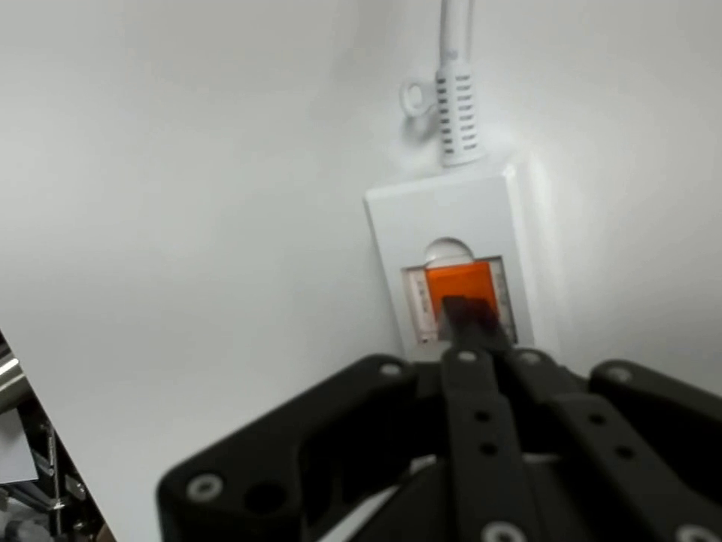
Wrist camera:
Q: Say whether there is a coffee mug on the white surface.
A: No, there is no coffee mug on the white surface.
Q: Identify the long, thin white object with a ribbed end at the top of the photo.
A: It is a white power cord with a ribbed strain relief.
Q: Give me the range from the camera to pixel (553,373). Report lengths in centimeters. No need to be exact. Answer in JSON.
A: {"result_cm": 12}
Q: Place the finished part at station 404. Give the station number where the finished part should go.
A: The finished part should go at station 404.
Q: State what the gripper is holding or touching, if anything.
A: The orange switch
